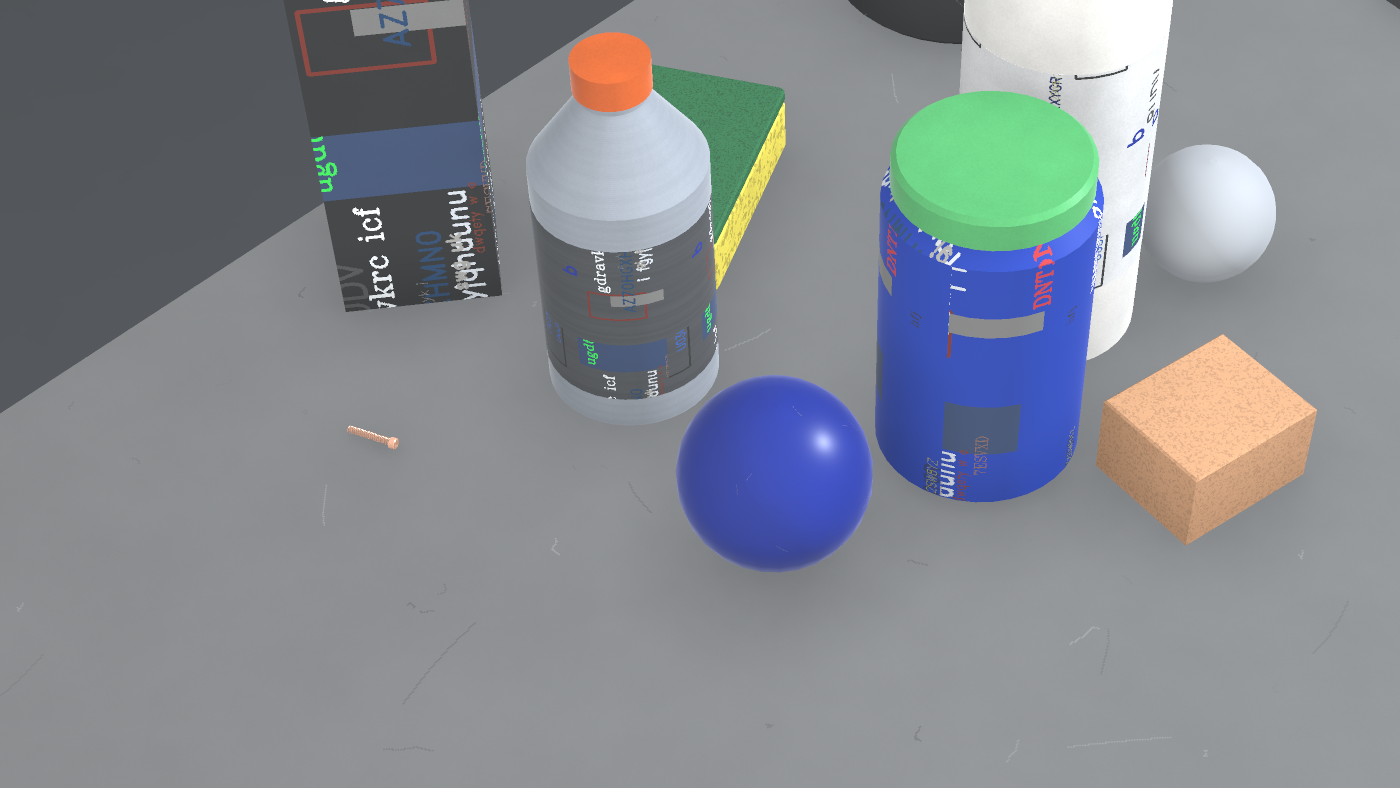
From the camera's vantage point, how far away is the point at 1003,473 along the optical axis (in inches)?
35.38

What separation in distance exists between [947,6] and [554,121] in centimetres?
27.8

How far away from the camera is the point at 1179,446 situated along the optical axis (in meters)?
0.883

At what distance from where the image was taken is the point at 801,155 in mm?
1063

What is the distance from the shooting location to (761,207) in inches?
40.95

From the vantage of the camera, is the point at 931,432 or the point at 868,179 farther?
the point at 868,179

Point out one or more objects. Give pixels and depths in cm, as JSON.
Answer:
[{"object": "bolt", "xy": [374, 437], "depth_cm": 94.9}, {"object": "jar", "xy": [985, 294], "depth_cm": 83.1}]

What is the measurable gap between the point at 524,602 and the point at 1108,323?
262mm

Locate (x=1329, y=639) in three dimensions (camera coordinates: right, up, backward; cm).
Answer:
(22.9, -8.9, -86.6)

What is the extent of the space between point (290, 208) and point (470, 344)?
3.971 feet

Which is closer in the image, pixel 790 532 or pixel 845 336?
pixel 790 532

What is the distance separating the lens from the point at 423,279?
99.5cm

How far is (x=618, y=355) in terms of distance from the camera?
924 millimetres

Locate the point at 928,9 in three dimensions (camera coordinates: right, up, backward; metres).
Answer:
(0.105, 0.177, -1.099)

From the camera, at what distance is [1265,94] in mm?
1081

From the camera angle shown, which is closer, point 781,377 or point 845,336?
point 781,377

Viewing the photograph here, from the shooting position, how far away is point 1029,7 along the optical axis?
0.843 meters

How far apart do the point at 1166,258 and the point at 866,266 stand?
12.6 centimetres
